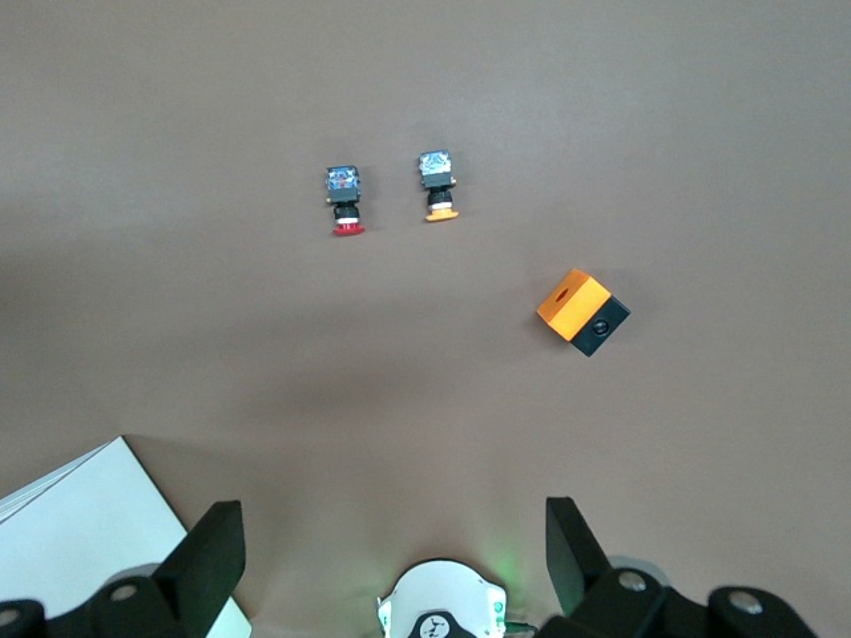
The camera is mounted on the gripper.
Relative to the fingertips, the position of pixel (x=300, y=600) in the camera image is lower.
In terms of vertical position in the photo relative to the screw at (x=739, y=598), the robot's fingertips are further up.
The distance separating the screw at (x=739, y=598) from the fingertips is 0.097 m.
